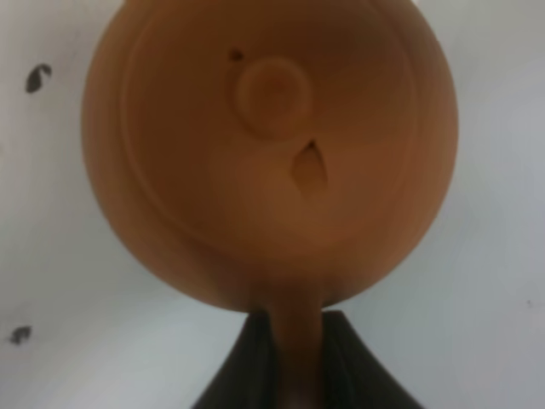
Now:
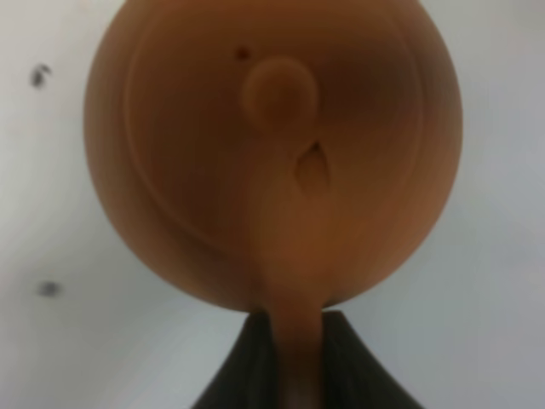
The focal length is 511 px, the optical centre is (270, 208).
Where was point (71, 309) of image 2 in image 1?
[24, 352]
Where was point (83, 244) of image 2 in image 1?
[47, 274]
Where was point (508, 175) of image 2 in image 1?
[530, 220]
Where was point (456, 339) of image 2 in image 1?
[447, 385]
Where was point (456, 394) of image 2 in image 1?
out of view
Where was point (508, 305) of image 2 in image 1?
[506, 354]
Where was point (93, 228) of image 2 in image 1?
[61, 255]
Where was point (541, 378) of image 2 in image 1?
out of view
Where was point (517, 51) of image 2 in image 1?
out of view
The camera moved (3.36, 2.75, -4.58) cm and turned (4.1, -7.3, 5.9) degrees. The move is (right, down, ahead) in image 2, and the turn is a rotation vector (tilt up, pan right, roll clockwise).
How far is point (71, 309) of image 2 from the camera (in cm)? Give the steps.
In image 1: (24, 352)
Lens distortion: small
Corrected for the turn = (24, 352) rotated by (-4.1, 7.3, -5.9) degrees = (112, 405)
Shift in y = 405 - 309 = 96 px
Pixels from centre = 405 - 208 = 197 px
Depth = (focal length * move down - pixels from centre * move ahead) / shift = (511 * 2.75 - 197 * (-4.58)) / 96 = (1405.25 - (-902.26)) / 96 = 2307.51 / 96 = 24.0 cm
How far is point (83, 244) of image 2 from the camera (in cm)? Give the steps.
In image 1: (47, 274)
Lens distortion: small
Corrected for the turn = (47, 274) rotated by (-4.1, 7.3, -5.9) degrees = (128, 326)
Shift in y = 326 - 244 = 82 px
Pixels from centre = 326 - 208 = 118 px
Depth = (focal length * move down - pixels from centre * move ahead) / shift = (511 * 2.75 - 118 * (-4.58)) / 82 = (1405.25 - (-540.44)) / 82 = 1945.69 / 82 = 23.7 cm
